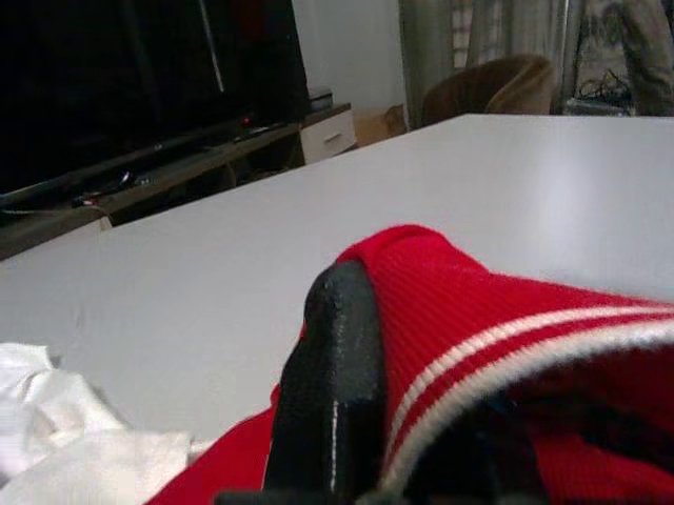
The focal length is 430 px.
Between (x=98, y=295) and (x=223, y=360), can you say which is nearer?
(x=223, y=360)

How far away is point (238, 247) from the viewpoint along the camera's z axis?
17.98 inches

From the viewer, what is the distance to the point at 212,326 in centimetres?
31.6

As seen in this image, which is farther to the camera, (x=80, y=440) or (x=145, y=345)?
(x=145, y=345)

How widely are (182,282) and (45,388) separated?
0.153 metres

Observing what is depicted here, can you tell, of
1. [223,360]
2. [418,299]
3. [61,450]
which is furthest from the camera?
[223,360]

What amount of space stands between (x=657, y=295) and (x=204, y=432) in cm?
26.7

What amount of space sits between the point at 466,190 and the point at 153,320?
348 millimetres

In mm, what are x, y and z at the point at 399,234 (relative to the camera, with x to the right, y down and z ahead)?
(12, -4, 92)

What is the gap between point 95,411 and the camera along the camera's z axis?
24.2 cm

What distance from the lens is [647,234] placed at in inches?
12.57

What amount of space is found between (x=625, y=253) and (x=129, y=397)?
1.126 ft

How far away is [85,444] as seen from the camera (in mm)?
206

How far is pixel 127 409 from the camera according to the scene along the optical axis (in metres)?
0.246

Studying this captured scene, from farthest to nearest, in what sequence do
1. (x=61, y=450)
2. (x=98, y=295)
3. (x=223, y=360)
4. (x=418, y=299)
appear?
(x=98, y=295) > (x=223, y=360) > (x=61, y=450) > (x=418, y=299)

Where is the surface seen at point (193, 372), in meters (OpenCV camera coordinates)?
(-0.093, 0.074, 0.268)

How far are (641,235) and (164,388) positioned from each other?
35.2cm

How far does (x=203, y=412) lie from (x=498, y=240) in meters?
0.260

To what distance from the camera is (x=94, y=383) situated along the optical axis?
27.7 cm

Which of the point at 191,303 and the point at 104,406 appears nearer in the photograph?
the point at 104,406

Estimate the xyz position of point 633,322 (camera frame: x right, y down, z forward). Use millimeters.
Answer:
(45, 10, 65)

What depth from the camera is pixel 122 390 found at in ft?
0.866

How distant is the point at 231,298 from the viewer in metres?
0.352
